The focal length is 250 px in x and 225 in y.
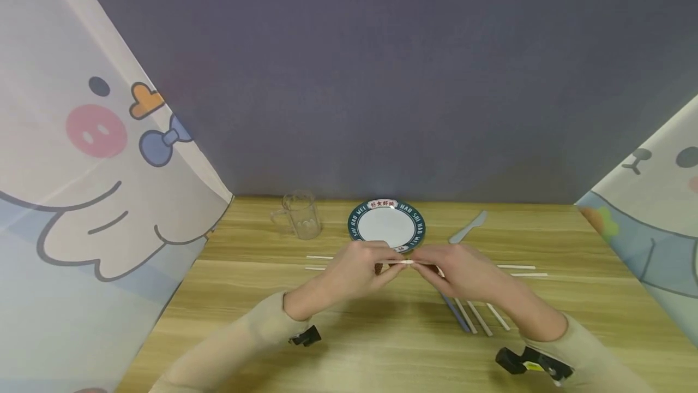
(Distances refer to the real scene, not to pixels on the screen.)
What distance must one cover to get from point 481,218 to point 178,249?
75.1 cm

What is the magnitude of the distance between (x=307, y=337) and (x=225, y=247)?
369 millimetres

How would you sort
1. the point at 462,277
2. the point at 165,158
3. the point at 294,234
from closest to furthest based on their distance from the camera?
the point at 462,277
the point at 165,158
the point at 294,234

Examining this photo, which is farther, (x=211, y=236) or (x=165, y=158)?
(x=211, y=236)

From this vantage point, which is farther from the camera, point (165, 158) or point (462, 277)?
point (165, 158)

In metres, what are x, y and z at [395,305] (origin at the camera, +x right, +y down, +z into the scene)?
(0.091, 0.250, 0.510)

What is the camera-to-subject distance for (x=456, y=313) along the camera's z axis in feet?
1.60

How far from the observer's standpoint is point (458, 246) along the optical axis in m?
0.35

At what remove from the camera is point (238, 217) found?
2.287ft

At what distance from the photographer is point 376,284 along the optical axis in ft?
1.18

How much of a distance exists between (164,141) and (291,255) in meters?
0.38

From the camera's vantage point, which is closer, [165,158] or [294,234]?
[165,158]

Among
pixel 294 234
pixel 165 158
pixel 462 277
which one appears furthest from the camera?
pixel 294 234

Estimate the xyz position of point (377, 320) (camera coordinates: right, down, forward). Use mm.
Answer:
(51, 272, 485)

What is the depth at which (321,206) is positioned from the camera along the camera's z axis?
28.65 inches

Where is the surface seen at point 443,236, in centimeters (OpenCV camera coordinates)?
(23.6, 11.3, 62.9)

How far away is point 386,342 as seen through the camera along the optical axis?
456mm

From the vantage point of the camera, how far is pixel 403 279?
57.8 centimetres

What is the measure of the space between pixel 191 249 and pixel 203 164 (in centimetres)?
23.3

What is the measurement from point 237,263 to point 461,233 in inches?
22.20

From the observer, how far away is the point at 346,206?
0.74m

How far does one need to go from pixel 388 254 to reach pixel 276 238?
37.7 cm

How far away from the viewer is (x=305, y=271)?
0.57m
